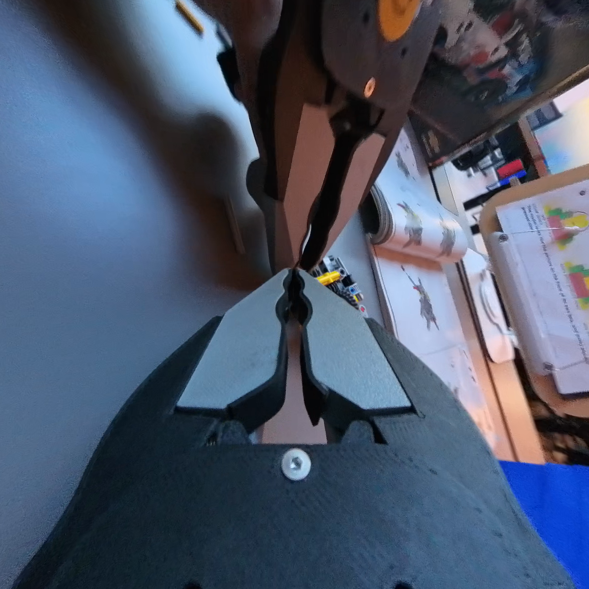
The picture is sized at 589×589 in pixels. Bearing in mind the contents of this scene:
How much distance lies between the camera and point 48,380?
0.315 feet

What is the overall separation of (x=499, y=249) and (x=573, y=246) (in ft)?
0.30

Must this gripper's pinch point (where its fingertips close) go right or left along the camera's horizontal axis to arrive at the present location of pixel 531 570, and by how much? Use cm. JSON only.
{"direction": "right", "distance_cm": 3.8}

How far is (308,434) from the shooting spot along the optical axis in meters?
0.16

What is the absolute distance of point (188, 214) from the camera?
0.15 m

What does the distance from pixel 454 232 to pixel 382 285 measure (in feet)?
0.57

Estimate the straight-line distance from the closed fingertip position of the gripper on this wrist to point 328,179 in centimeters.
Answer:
5.9

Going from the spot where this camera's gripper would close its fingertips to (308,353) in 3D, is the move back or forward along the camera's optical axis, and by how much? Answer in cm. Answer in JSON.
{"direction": "back", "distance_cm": 7.3}

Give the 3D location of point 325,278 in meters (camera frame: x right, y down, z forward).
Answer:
(0.023, -0.011, 0.179)

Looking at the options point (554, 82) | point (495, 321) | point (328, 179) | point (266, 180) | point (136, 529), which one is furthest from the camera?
point (495, 321)

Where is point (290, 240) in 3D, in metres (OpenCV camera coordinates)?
(-0.002, -0.031, 0.142)

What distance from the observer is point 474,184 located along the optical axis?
3758mm

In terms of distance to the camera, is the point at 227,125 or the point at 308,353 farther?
the point at 227,125

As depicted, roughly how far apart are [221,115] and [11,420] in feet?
0.68

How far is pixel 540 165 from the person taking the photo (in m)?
1.33

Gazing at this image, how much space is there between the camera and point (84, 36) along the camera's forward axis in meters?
0.14

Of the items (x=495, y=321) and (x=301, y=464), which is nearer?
(x=301, y=464)

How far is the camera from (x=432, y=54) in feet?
1.44

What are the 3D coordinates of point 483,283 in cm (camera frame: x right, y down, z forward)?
(37.9, -2.2, 49.6)

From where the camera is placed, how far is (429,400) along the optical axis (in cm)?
6.6

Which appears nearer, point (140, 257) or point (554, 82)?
point (140, 257)

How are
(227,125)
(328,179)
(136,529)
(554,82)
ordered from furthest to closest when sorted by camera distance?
1. (554,82)
2. (227,125)
3. (328,179)
4. (136,529)

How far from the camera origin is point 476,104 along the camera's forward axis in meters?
0.41

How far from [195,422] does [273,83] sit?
117mm

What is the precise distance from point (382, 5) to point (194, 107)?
0.13 metres

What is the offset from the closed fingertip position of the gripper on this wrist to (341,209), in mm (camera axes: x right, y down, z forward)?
(30, -40, 2)

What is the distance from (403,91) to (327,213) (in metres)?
0.07
